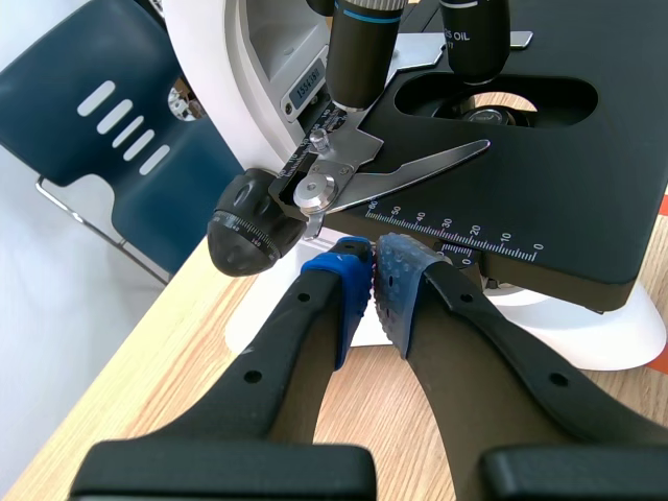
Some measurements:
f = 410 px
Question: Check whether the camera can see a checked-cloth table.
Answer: no

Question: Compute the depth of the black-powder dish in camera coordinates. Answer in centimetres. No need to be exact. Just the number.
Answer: black-powder dish not visible

Question: between the spot at pixel [482, 51] and the spot at pixel [42, 229] which is further from camera
Answer: spot at pixel [42, 229]

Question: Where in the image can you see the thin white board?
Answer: no thin white board in this image

Question: From the camera's point of view, which is nearer: the stage clip or the spot at pixel [229, 387]?
Answer: spot at pixel [229, 387]

